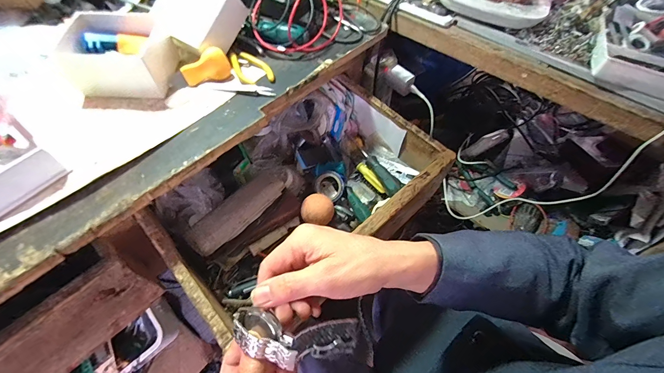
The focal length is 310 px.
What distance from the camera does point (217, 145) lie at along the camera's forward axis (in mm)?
354

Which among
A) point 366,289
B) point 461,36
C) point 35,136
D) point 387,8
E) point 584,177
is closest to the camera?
point 366,289

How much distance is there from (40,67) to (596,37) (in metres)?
0.756

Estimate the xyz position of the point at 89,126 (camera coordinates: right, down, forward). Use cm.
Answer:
(-28.2, -7.0, 35.8)

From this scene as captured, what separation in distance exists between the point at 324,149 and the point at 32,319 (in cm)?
44.3

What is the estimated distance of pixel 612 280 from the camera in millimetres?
272

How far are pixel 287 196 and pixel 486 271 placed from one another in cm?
29.5

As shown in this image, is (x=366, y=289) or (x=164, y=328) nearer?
(x=366, y=289)

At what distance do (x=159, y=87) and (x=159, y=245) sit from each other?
0.635 feet

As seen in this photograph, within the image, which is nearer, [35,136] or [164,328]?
[35,136]

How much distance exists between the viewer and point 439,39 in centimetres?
48.9

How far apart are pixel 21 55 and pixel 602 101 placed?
2.547 ft

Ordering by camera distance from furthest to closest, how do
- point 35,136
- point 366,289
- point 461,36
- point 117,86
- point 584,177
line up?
point 584,177, point 461,36, point 117,86, point 35,136, point 366,289

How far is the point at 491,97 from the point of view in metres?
0.766

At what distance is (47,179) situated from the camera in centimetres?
31.3

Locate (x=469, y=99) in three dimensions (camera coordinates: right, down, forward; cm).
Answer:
(36.2, -22.9, 80.9)

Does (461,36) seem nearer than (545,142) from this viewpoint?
Yes

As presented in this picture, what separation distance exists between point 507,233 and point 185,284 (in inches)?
14.44

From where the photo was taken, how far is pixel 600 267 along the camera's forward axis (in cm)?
28.9

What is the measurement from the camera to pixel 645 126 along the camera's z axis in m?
0.396

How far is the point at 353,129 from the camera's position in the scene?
577 millimetres

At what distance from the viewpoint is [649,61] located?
396mm

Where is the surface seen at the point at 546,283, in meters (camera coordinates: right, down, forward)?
(0.215, 0.097, 0.308)
